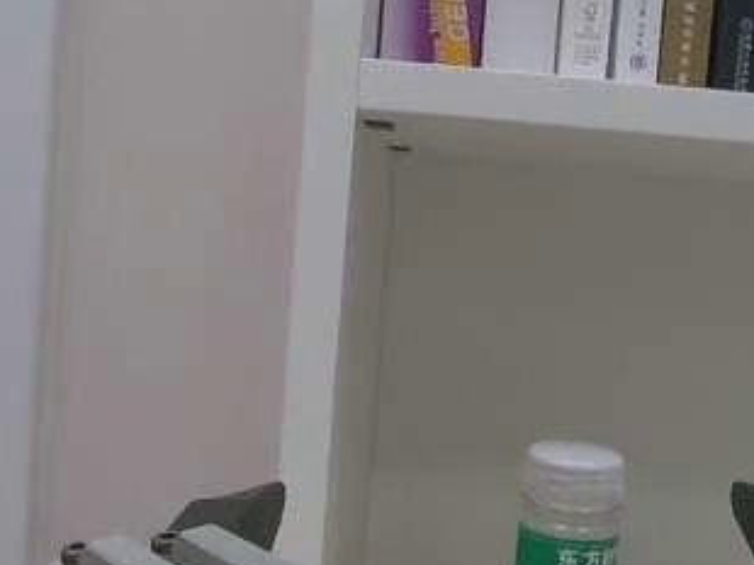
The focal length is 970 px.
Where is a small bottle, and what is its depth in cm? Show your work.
Location: (572, 480)
Edges: (522, 510), (619, 519)
Span in the image = sqrt((619 - 522)^2 + (519 - 510)^2) = 97 px
True span: about 3.7 cm
Depth = focal length * true span / span in the image = 970 * 3.7 / 97 = 37.0 cm
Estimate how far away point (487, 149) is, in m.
0.473
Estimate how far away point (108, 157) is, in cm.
58.7
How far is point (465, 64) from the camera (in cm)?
39.6
